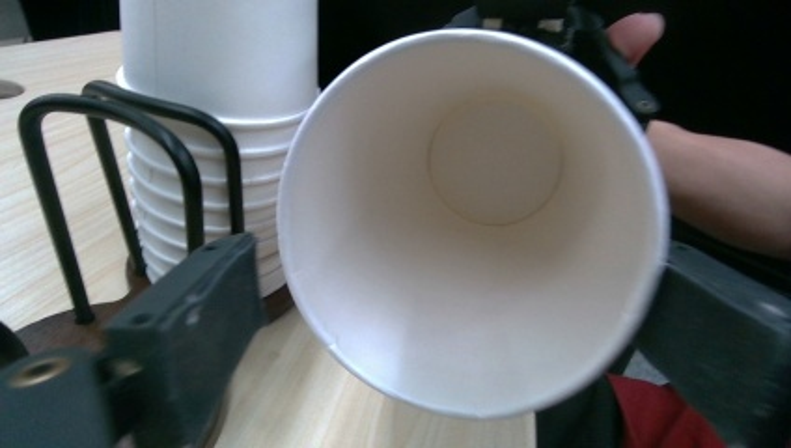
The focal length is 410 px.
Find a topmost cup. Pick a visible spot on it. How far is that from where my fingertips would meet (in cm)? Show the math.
Where the fingertips would meet: at (430, 251), depth ≈ 11.4 cm
Topmost cup: at (221, 56), depth ≈ 15.2 cm
Ahead = object depth - fingertip depth = 15.2 - 11.4 = 3.8 cm
Right of the fingertips ≈ -7.6 cm
Down from the fingertips ≈ -7.1 cm
Total distance = √(ahead² + right² + down²) = √(3.8² + (-7.6)² + (-7.1)²) = 11.1 cm
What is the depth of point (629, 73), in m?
0.171
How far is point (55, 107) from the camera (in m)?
0.141
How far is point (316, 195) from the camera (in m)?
0.109
